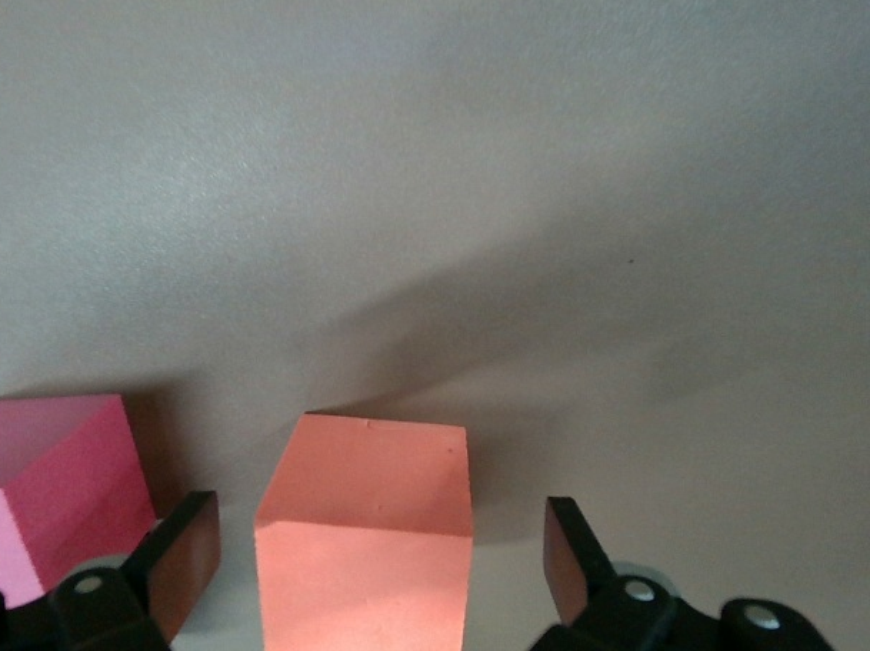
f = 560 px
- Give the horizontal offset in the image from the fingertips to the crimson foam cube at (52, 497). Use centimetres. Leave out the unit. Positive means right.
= -10.7
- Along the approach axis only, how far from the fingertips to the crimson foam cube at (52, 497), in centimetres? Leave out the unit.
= 1.2
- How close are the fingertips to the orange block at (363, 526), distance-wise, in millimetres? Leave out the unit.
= 10
